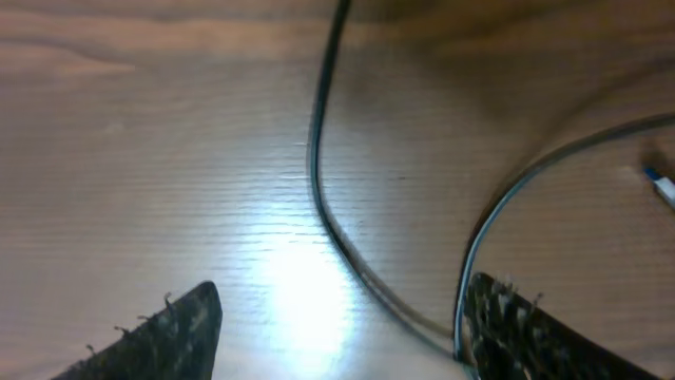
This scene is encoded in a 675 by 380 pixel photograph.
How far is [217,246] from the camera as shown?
0.188 m

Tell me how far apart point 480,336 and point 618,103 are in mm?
133

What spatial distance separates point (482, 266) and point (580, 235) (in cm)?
4.8

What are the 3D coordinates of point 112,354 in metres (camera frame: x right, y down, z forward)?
(-0.040, 0.030, 0.062)

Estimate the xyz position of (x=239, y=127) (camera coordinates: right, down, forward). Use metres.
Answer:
(-0.046, -0.030, 0.168)

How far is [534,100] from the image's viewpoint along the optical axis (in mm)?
149

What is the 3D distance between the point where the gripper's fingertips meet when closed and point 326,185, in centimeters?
8.5

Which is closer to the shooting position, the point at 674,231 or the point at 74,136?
the point at 674,231

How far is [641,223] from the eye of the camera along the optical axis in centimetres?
15.9

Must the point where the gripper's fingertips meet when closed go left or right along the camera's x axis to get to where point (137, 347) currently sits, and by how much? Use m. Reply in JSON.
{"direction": "left", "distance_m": 0.037}

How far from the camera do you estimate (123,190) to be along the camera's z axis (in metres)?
0.185

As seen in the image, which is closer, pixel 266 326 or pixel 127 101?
pixel 127 101

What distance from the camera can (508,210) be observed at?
0.165 metres

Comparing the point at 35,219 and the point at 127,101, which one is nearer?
the point at 127,101

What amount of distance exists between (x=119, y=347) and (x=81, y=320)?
0.660 ft

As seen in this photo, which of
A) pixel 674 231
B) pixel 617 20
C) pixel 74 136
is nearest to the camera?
pixel 617 20

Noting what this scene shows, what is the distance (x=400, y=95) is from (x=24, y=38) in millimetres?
184

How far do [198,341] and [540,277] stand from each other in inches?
6.48

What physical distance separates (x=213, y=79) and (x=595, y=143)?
6.97 inches

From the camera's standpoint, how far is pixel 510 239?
16.9 centimetres

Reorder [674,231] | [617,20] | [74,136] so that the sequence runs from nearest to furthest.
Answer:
1. [617,20]
2. [674,231]
3. [74,136]

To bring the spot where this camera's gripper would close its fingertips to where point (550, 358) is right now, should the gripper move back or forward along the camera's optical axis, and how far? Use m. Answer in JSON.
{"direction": "back", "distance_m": 0.036}

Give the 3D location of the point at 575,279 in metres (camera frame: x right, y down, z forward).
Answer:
(0.121, 0.046, 0.171)

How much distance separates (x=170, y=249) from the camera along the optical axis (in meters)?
0.193

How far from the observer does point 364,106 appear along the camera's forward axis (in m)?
0.158

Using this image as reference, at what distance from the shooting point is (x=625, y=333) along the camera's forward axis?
0.176 metres

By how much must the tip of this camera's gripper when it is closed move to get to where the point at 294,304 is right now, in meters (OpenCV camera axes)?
(-0.022, 0.031, 0.099)
